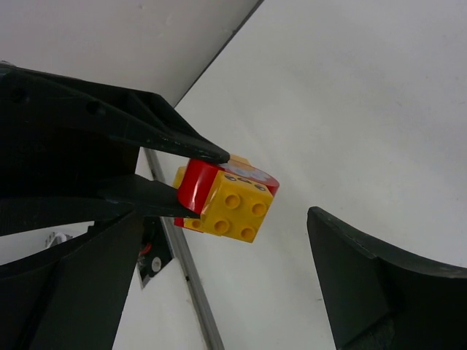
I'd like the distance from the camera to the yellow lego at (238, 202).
0.158 m.

